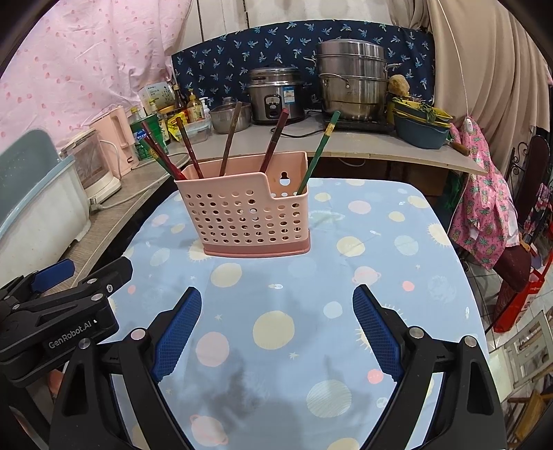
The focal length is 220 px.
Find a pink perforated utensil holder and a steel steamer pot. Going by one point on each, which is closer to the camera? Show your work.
Pink perforated utensil holder: at (246, 213), depth ≈ 29.5 cm
Steel steamer pot: at (352, 68), depth ≈ 54.6 cm
Depths: 29.5 < 54.6
Answer: pink perforated utensil holder
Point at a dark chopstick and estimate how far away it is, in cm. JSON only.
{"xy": [238, 104], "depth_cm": 27.0}
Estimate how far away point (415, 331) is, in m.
0.067
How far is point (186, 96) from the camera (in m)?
1.017
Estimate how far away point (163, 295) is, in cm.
30.6
